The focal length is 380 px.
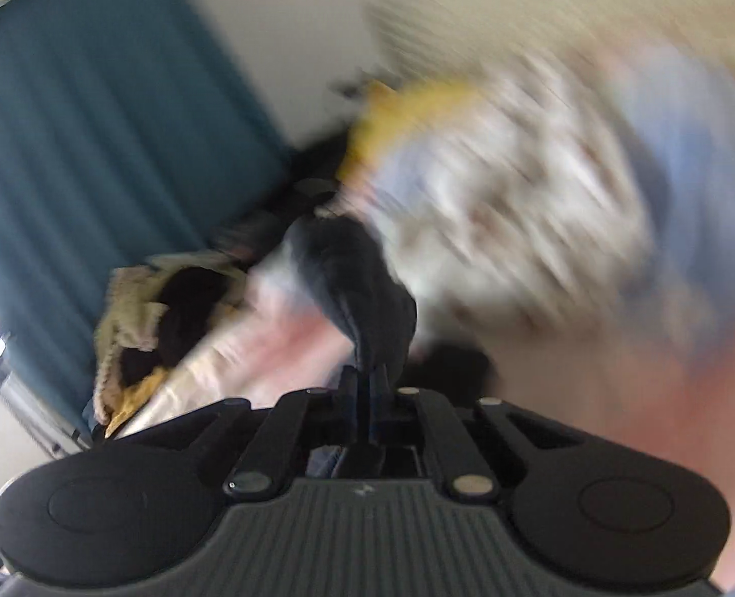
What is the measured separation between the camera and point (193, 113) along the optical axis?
4.836 ft

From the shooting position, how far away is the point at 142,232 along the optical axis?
139.9 cm

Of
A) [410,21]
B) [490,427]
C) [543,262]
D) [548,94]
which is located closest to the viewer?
[490,427]

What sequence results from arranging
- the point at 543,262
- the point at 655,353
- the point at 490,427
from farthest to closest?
the point at 543,262 > the point at 655,353 > the point at 490,427

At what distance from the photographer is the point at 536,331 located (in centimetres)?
29.2

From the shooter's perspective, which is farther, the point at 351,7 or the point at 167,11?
the point at 167,11

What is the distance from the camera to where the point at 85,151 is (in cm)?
117.8

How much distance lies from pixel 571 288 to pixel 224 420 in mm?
266

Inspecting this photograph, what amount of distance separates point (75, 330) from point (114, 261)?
1.127 feet

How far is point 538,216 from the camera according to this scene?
0.975 ft

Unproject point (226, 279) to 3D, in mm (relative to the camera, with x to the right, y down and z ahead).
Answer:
(-489, -65, 1247)

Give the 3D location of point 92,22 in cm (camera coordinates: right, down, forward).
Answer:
(-127.9, -127.6, 103.8)

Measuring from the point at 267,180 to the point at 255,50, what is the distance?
2.183 feet

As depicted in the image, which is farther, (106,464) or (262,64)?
(262,64)

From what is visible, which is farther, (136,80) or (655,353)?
(136,80)

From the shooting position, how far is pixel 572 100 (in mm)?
290

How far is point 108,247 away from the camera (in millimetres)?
1305

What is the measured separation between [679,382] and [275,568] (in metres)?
0.263

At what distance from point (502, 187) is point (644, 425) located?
0.246 m

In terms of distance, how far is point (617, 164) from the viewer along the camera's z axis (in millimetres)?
255

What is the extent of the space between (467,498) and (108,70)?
1.920 m

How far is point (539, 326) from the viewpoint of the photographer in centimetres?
29.3

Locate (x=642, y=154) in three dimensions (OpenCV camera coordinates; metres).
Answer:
(0.245, -0.126, 0.253)
